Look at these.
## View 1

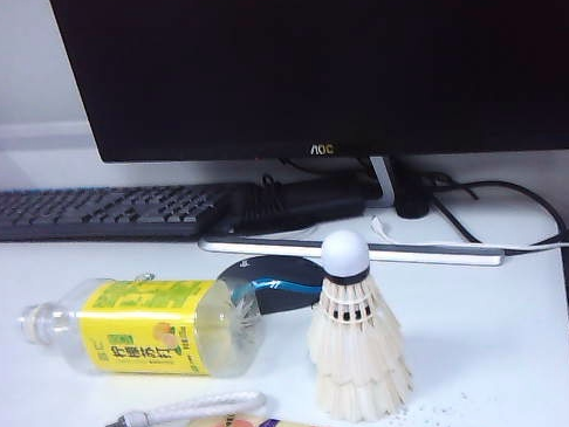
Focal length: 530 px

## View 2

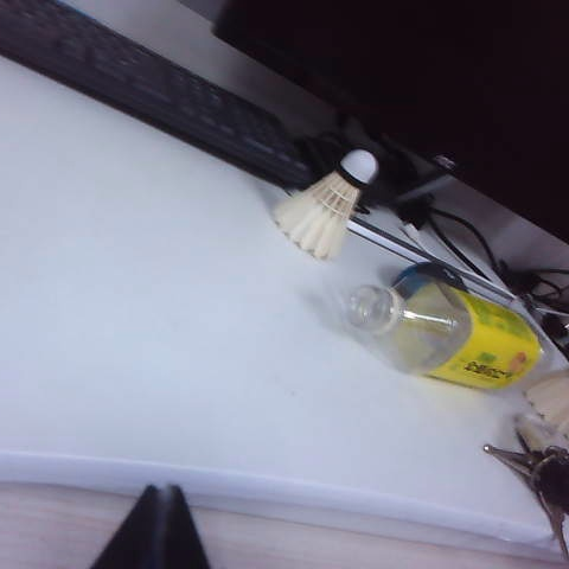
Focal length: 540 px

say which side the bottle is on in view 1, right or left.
Left.
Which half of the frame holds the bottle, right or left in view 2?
Right.
